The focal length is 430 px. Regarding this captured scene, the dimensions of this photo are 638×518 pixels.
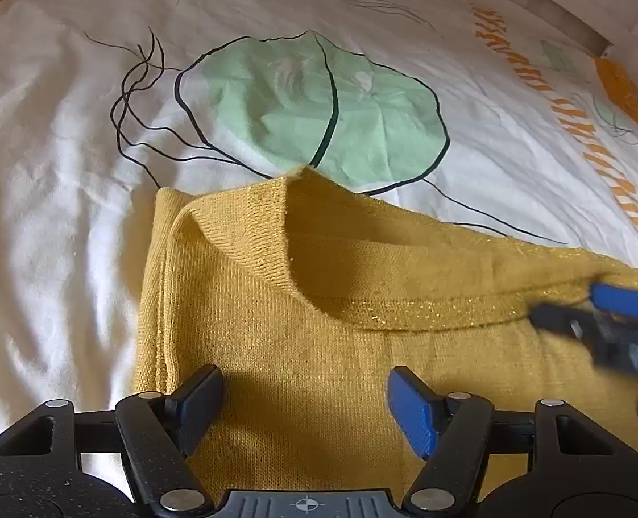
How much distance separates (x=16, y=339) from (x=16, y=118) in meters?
0.15

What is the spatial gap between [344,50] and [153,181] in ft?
0.99

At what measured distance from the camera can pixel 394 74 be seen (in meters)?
0.40

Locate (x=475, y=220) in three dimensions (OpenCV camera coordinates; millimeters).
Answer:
(108, -27, 279)

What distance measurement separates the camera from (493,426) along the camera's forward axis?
0.09 meters

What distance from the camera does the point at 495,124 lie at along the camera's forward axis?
1.318ft

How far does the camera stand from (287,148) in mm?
279

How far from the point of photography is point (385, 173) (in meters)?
0.29

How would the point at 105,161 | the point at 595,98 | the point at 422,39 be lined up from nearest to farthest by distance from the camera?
the point at 105,161, the point at 422,39, the point at 595,98

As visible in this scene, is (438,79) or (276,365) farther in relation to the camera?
(438,79)

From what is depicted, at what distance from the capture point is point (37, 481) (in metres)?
0.05

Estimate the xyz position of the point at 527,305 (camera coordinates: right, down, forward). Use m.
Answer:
(0.113, 0.024, 0.209)

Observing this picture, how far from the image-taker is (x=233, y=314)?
0.16m

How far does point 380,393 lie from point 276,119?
0.21 metres

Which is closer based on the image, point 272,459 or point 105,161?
point 272,459

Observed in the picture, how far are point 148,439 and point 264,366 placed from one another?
81mm

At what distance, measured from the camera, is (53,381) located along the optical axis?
0.13 meters

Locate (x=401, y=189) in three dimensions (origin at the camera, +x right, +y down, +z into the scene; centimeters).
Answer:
(5.5, -4.7, 27.8)

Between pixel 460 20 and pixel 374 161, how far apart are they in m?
0.74

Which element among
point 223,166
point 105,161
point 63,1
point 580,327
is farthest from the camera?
point 63,1

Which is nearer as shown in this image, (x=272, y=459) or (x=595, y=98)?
(x=272, y=459)

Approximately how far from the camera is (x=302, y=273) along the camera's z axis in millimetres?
179

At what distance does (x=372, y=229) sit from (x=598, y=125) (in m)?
0.61
